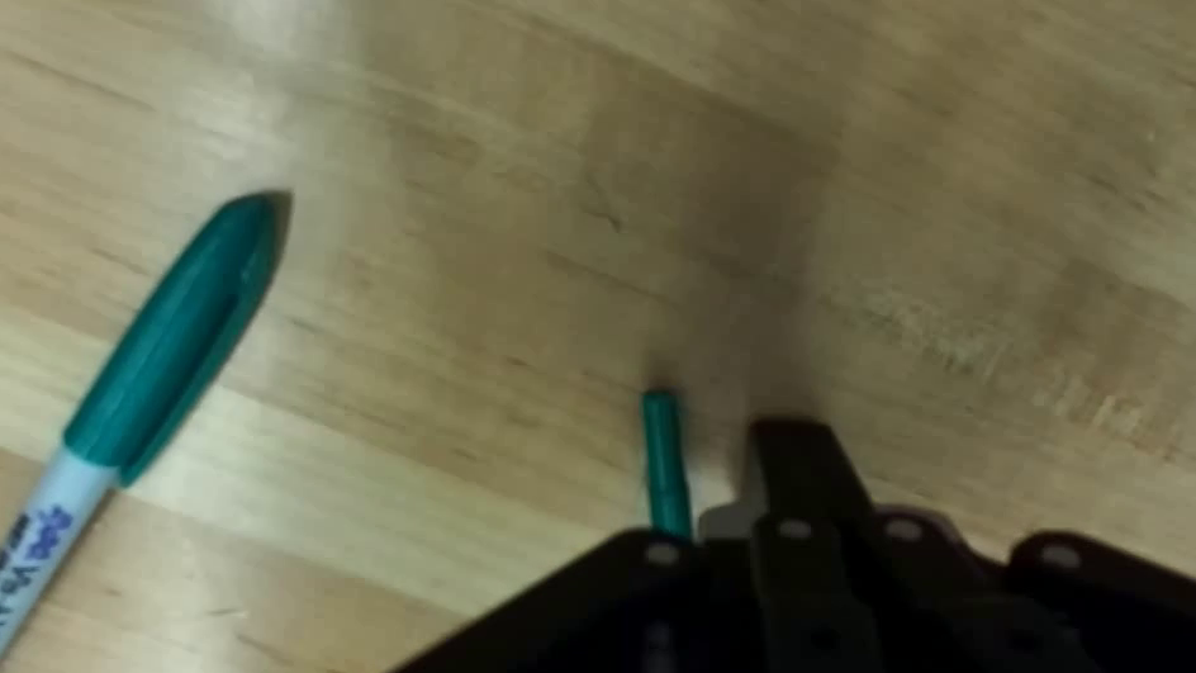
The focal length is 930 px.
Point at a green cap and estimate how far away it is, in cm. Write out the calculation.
Position in the image: (191, 320)
Endpoints: (94, 463), (275, 201)
Size in the image = sqrt((275 - 94)^2 + (463 - 201)^2) = 318 px
Physical size: about 5.4 cm
Depth = focal length * physical size / size in the image = 930 * 5.4 / 318 = 15.8 cm
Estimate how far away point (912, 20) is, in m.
0.148
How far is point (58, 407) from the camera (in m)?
0.165
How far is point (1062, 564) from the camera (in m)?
0.117
